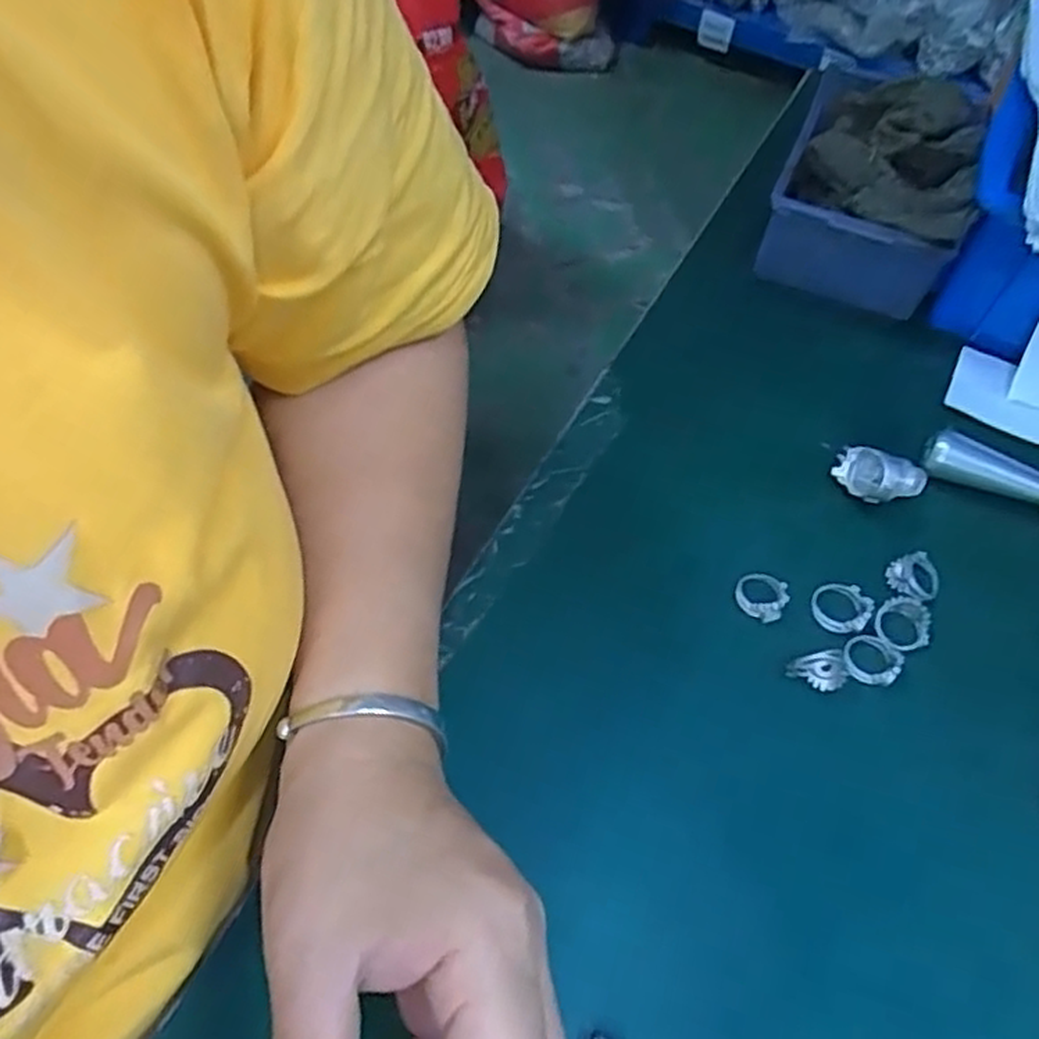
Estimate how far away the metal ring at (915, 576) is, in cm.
34.8
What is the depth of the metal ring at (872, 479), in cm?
36.8
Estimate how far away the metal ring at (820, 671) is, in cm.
32.3
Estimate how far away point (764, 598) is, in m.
0.338
